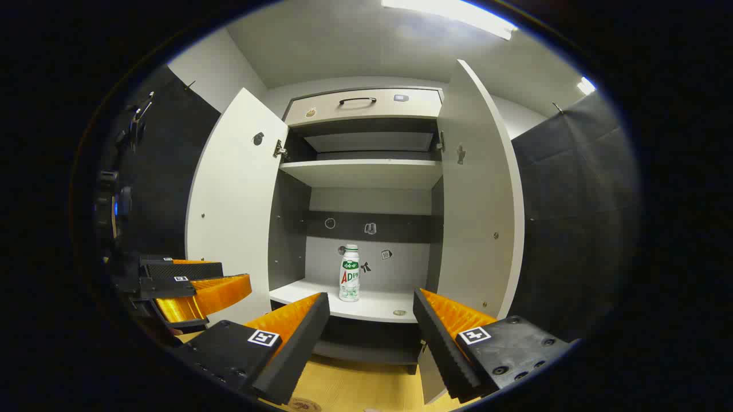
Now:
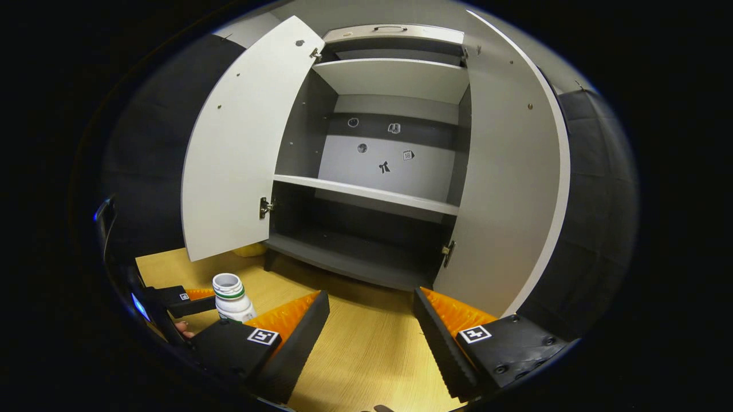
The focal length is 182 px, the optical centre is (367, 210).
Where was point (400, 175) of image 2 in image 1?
[380, 273]
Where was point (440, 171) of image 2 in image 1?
[416, 267]
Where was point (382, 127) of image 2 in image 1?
[359, 228]
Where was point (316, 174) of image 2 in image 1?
[303, 277]
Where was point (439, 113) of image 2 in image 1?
[412, 204]
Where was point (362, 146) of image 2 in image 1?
[341, 249]
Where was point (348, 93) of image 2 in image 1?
[320, 186]
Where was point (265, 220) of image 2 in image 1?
hidden
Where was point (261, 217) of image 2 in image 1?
hidden
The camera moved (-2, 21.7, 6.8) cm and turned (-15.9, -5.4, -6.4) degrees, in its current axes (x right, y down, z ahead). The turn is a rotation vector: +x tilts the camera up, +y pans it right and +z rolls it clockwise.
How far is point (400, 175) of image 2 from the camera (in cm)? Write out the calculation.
Same point in image 1: (380, 273)
Lens distortion: too large to triangulate
Depth ≈ 58.9 cm
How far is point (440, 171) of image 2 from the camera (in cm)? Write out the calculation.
Same point in image 1: (416, 267)
Lens distortion: too large to triangulate
Depth ≈ 55.5 cm
